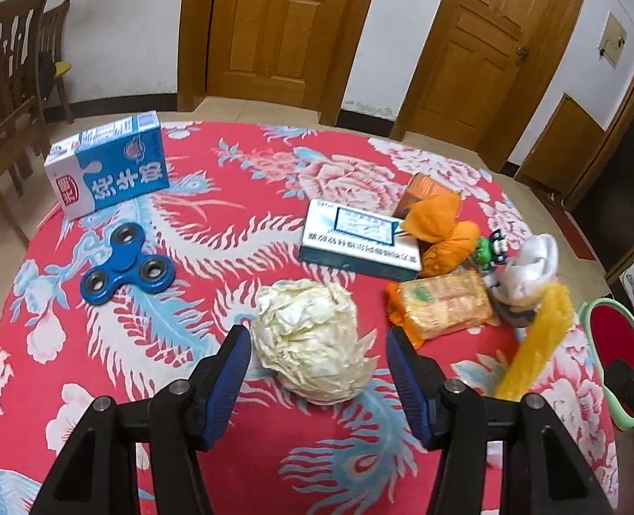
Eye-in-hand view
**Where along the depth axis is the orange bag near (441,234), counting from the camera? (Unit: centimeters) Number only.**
19.6

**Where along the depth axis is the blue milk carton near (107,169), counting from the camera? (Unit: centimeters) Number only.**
17.9

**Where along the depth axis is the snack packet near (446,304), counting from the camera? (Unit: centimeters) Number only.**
17.8

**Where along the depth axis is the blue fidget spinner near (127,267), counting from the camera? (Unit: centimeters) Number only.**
16.0

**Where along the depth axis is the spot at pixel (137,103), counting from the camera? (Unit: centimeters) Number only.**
134.1

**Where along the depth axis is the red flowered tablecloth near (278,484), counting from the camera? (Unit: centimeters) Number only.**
11.2

